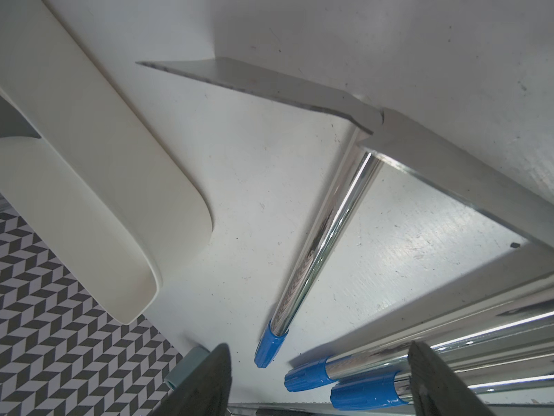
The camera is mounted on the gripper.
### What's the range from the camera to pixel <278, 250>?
Roughly 8.7 in from the viewpoint.

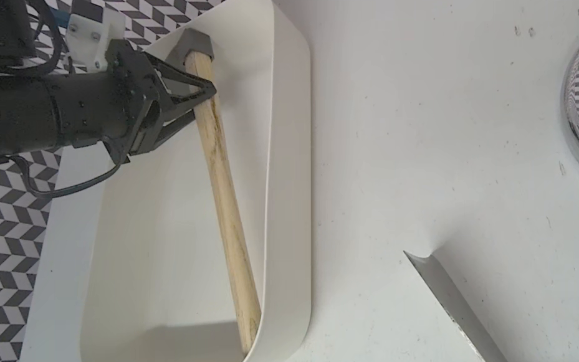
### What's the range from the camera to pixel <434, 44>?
Roughly 14.7 in from the viewpoint.

